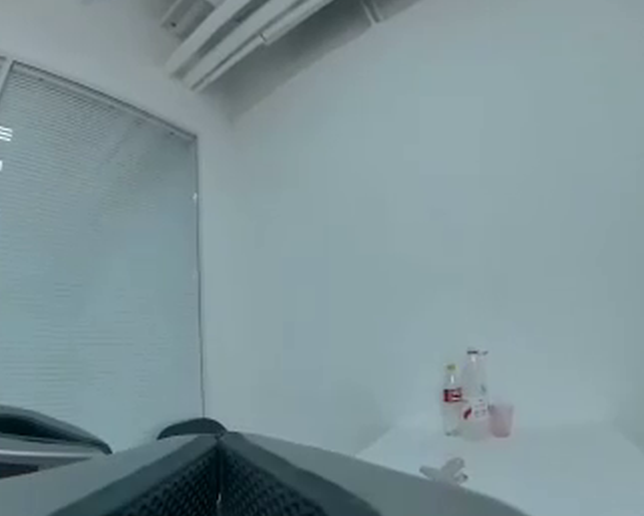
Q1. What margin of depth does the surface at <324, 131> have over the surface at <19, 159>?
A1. 0.8 m.

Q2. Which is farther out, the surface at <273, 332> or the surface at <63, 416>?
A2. The surface at <273, 332>.

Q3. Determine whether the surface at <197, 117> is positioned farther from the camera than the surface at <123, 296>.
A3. Yes.

